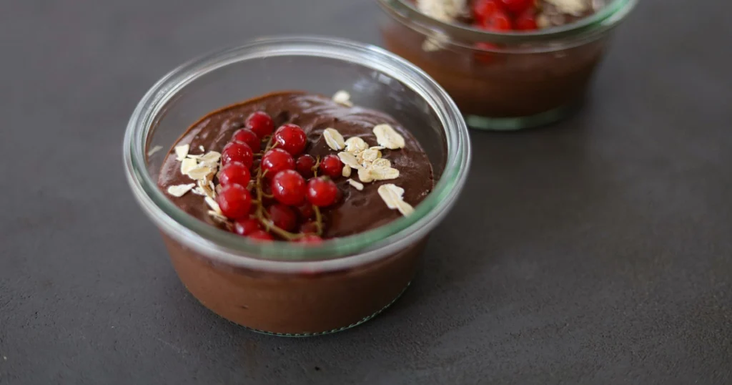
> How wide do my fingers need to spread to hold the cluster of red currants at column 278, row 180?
Roughly 0.039 metres.
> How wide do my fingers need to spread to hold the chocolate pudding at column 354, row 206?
Roughly 0.087 metres.
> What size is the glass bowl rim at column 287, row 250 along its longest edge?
Roughly 0.109 metres.
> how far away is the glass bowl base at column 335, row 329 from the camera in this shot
Roughly 0.345 metres.
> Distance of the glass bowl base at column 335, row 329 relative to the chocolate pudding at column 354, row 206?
Roughly 0.043 metres.
